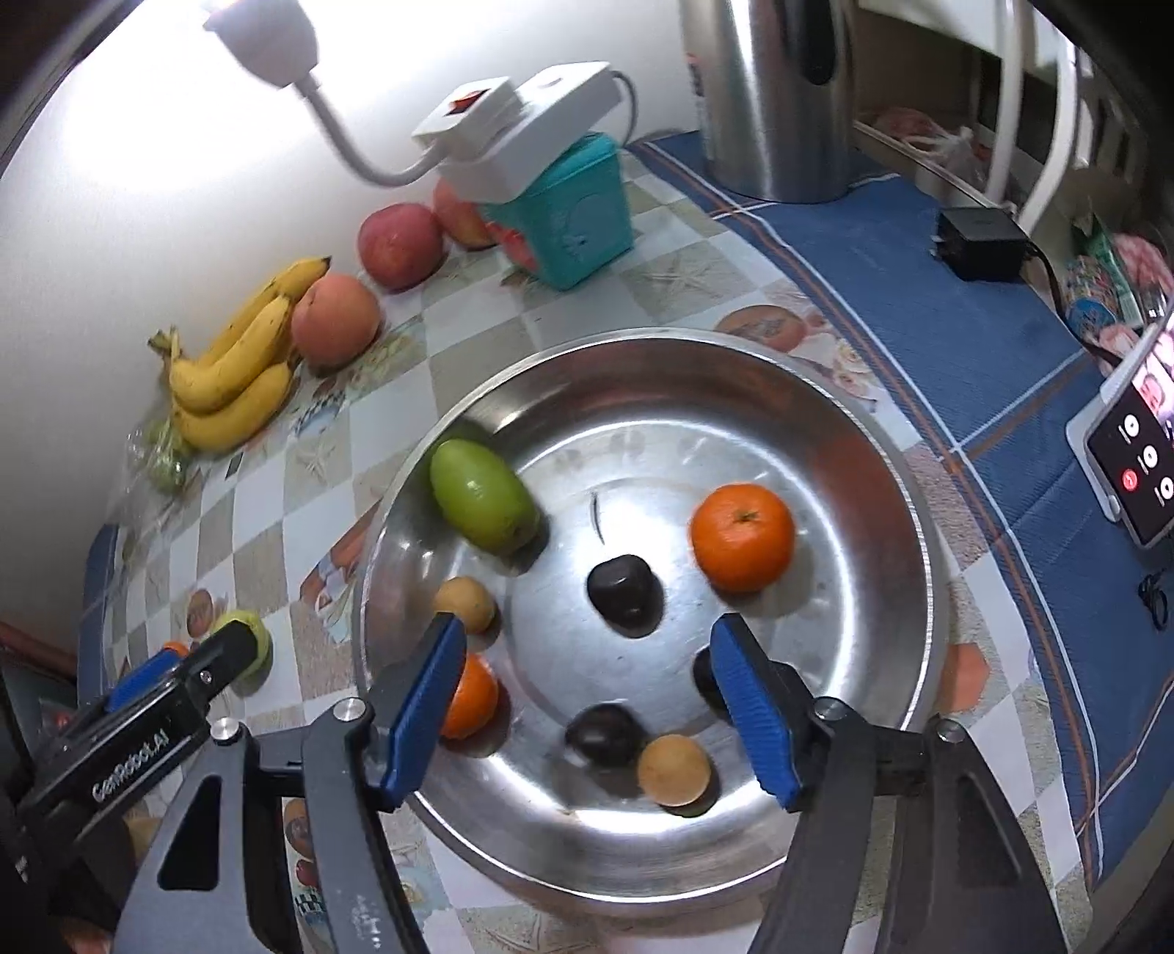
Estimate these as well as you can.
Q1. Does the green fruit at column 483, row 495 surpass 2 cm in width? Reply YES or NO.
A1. YES

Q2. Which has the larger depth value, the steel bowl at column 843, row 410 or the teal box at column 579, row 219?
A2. That would be the teal box.

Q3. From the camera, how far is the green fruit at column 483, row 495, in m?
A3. 0.181 m.

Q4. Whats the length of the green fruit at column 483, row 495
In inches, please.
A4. About 2.4 in, I think.

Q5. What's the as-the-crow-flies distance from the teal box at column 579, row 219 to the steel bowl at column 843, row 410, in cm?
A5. roughly 18.1 cm

